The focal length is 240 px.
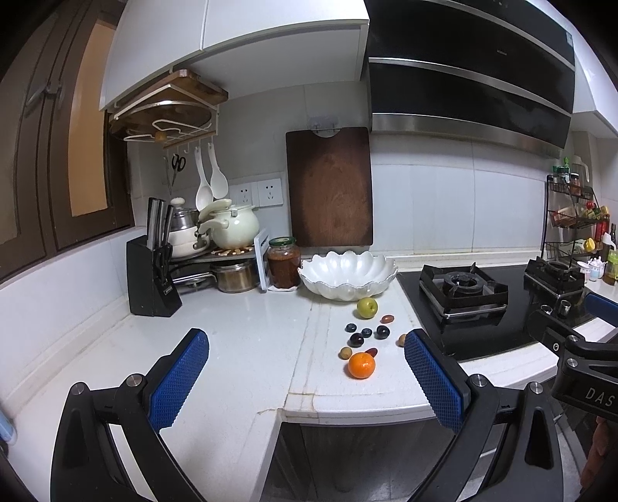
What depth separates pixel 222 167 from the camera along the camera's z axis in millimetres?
774

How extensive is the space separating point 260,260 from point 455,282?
0.548 meters

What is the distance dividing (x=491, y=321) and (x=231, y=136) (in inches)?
37.88

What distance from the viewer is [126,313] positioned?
0.589m

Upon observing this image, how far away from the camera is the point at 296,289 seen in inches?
28.11

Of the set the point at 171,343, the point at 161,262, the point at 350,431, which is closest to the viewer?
the point at 350,431

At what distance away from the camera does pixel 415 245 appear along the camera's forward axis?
77.6 centimetres

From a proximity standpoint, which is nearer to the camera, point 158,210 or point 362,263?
point 158,210

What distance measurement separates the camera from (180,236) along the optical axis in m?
0.664

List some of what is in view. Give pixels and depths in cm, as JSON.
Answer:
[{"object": "white scalloped bowl", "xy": [347, 276], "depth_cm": 75.1}]

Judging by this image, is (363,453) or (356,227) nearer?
(363,453)

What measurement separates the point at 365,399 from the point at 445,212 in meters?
0.691

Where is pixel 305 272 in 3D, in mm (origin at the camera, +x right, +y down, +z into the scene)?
(-2, 31, 704)

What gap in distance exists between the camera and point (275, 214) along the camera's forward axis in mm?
808

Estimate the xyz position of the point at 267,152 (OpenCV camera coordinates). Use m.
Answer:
(-0.130, -0.373, 0.738)

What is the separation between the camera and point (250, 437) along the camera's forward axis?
25.0 centimetres

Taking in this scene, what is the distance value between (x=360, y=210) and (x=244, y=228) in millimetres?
365

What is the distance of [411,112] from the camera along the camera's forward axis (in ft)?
1.742
